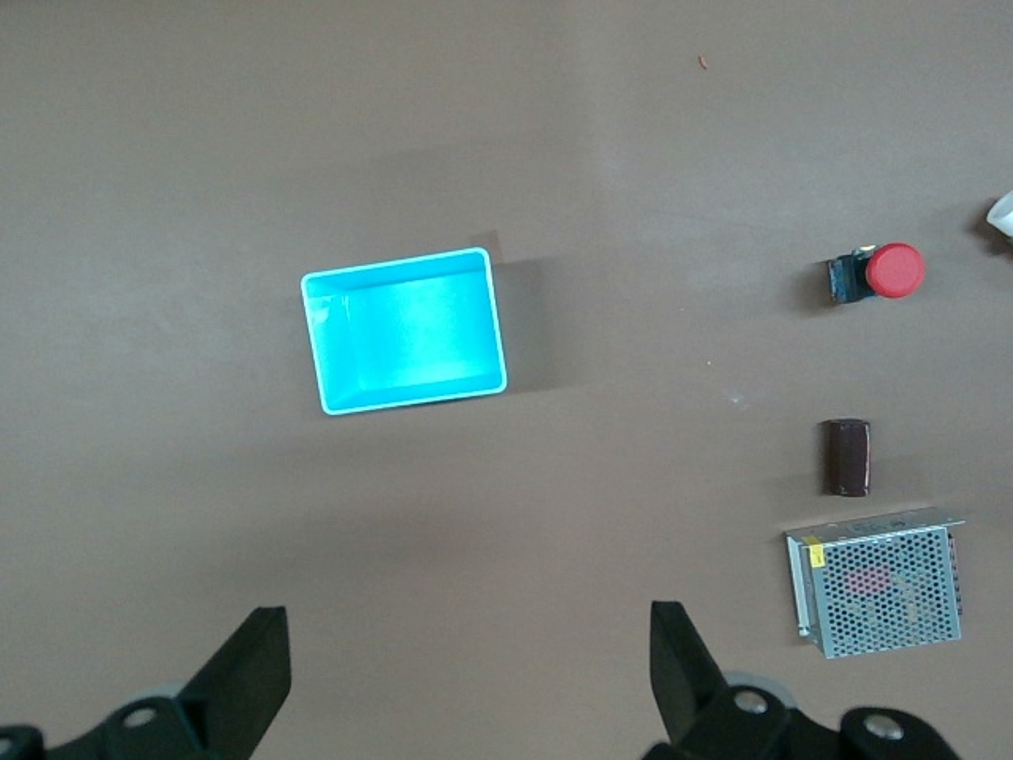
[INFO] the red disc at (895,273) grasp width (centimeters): 4
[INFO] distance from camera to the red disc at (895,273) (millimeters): 428
